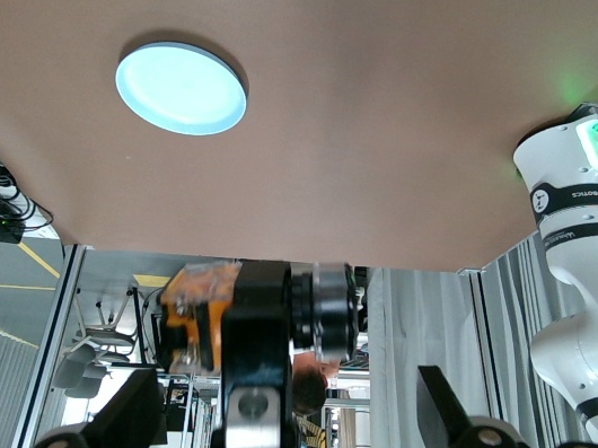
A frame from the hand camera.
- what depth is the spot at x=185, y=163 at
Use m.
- Depth: 0.849 m.
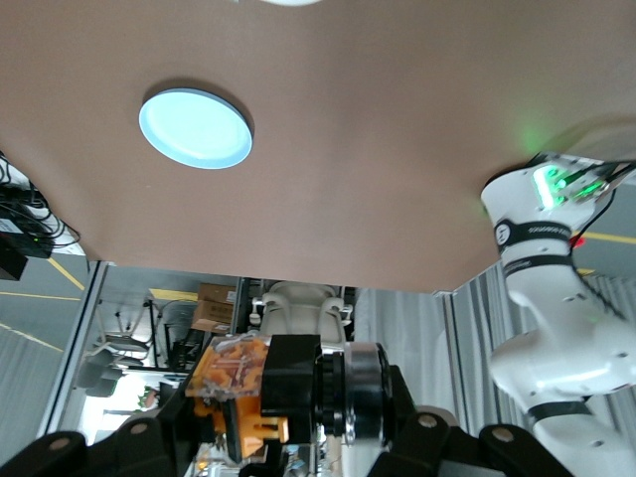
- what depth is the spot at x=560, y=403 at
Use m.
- Depth: 0.566 m.
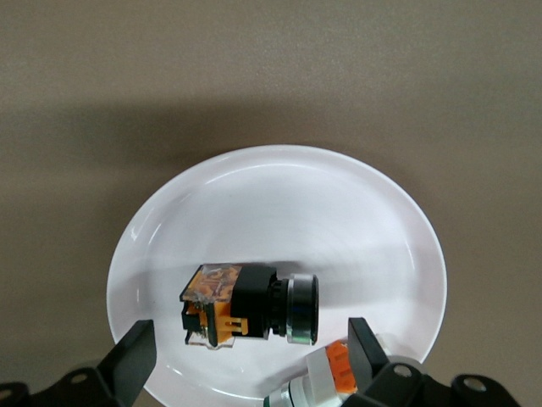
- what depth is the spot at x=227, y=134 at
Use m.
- Depth: 0.167 m.
